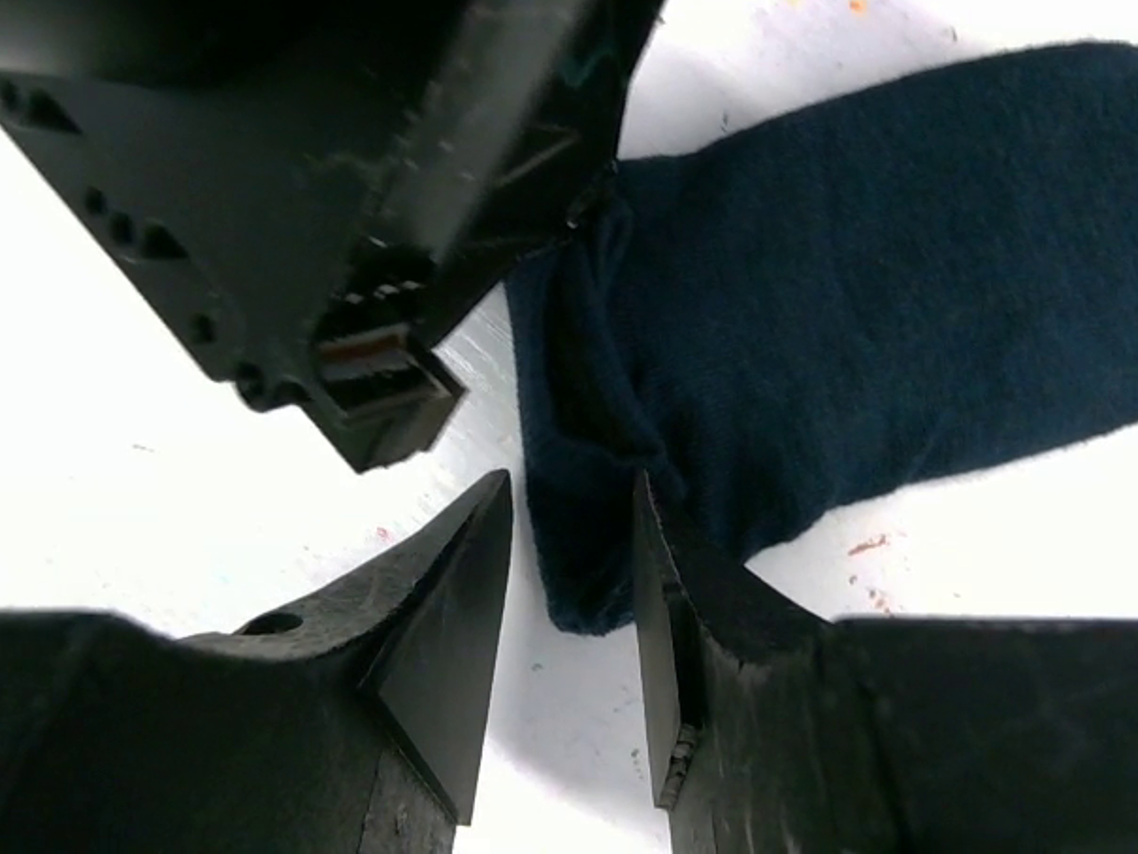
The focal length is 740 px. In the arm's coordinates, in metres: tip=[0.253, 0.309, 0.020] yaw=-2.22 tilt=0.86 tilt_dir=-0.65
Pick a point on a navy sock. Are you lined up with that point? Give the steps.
Navy sock: at (909, 279)
Where the gripper would land if lowered vertically: (569, 486)
Gap right in the picture ≈ 0.071 m
Gap up in the picture ≈ 0.042 m
Picture right, in the arm's axes = (cos(yaw), sin(yaw)) = (cos(-2.22), sin(-2.22)) = (-0.605, -0.797)
Picture up, in the arm's axes = (-sin(yaw), cos(yaw)) = (0.797, -0.605)
Move = gap right × picture right + gap up × picture up = 0.071 × (-0.605, -0.797) + 0.042 × (0.797, -0.605) = (-0.009, -0.082) m
Target = tip + move = (0.253, 0.309) + (-0.009, -0.082) = (0.244, 0.227) m
Distance to move = √((-0.009)² + (-0.082)²) = 0.082 m
Lined up (within 0.02 m)? 0.082 ≥ 0.02, so no
